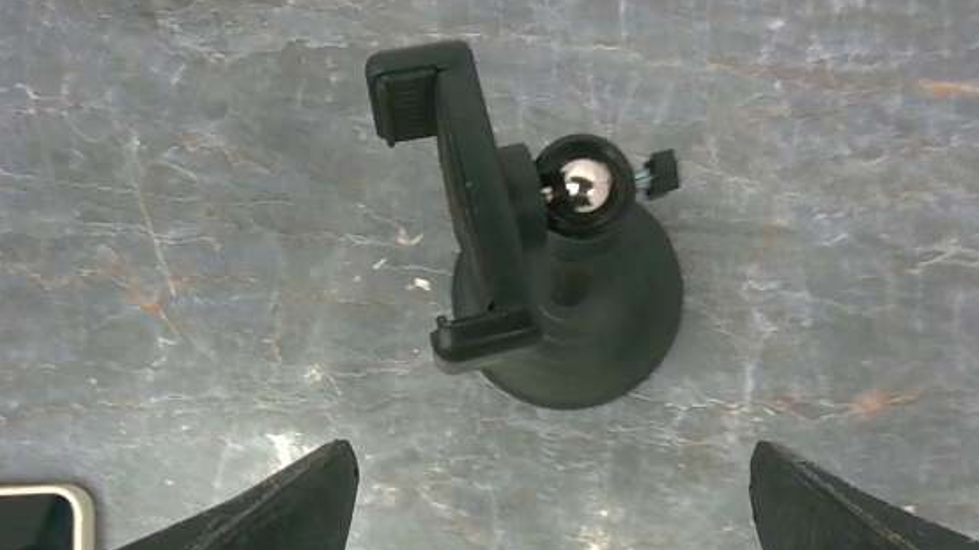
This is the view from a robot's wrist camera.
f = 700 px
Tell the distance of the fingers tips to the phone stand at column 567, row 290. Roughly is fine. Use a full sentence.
The phone stand at column 567, row 290 sits 19 cm from the gripper's fingertips.
